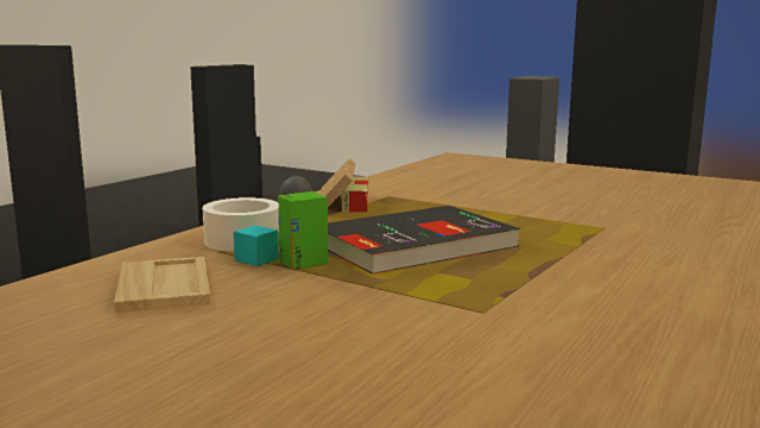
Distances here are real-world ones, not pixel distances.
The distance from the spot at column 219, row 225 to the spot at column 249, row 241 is 8 centimeters.
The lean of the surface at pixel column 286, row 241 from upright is 0°.
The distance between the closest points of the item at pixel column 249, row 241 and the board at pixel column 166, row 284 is 4 centimeters.
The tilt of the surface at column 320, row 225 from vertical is 0°.
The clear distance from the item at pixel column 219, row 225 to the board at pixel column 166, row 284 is 6 centimeters.
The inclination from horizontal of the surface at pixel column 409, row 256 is 89°.
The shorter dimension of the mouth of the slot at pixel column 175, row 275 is 5 centimeters.
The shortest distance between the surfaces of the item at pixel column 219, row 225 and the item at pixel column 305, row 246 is 6 centimeters.
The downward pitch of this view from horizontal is 14°.
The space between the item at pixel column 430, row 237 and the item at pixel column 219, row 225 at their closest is 4 centimeters.
